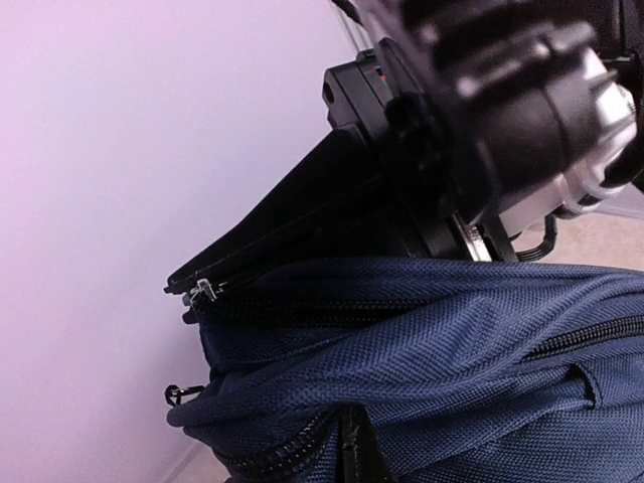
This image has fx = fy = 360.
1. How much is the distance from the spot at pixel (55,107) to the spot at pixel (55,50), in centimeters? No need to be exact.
8 cm.
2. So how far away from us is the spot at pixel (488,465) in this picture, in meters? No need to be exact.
0.08 m.
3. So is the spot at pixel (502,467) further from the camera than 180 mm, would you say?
No.
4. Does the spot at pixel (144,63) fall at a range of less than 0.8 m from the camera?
Yes.
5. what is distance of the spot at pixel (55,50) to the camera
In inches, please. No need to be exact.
13 in.
